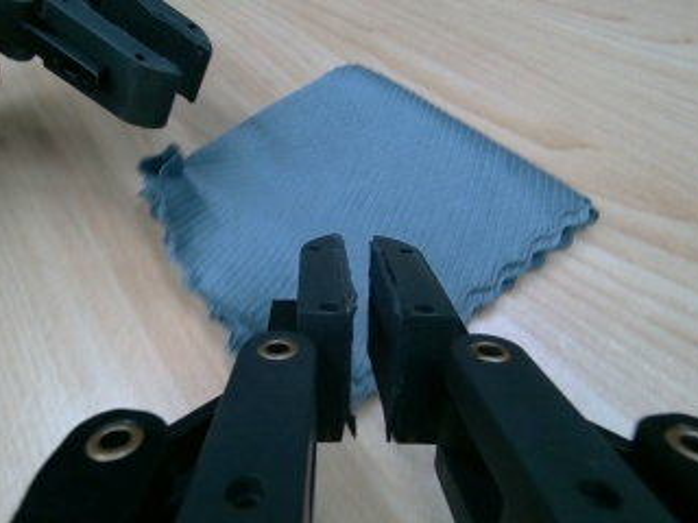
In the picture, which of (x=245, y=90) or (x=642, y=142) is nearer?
(x=642, y=142)

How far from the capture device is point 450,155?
0.189m

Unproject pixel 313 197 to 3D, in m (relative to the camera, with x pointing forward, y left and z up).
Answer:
(0.181, 0.014, 0.025)

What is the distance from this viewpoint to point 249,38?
10.45 inches

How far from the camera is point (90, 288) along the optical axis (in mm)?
162

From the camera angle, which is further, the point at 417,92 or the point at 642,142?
the point at 417,92

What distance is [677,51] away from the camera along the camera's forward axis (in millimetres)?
228

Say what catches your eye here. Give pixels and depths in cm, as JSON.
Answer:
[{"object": "cloth", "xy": [369, 173], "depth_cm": 18.7}]

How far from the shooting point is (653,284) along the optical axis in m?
0.151

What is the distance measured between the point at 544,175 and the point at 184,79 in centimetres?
13.4

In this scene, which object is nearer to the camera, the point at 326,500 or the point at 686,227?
the point at 326,500

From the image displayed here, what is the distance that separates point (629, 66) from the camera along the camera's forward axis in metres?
0.223

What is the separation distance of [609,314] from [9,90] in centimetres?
30.4

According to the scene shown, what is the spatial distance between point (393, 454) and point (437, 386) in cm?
5.7

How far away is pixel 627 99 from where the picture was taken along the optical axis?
0.684 feet

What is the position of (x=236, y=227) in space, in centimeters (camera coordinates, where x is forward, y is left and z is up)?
(17.0, 4.1, 1.2)

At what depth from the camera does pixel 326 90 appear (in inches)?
8.55
